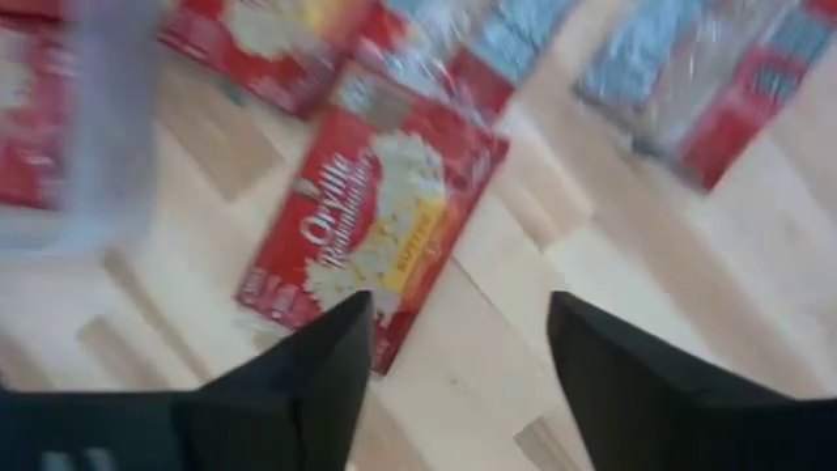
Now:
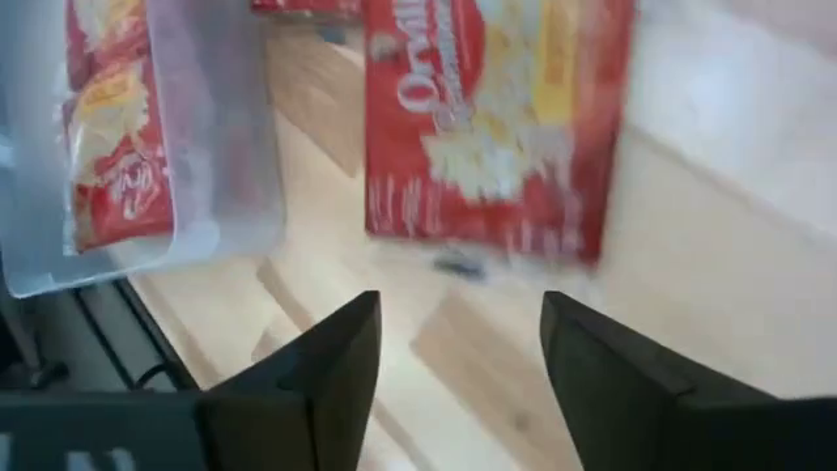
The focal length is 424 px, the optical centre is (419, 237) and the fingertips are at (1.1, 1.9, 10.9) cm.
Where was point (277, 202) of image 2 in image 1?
[149, 201]
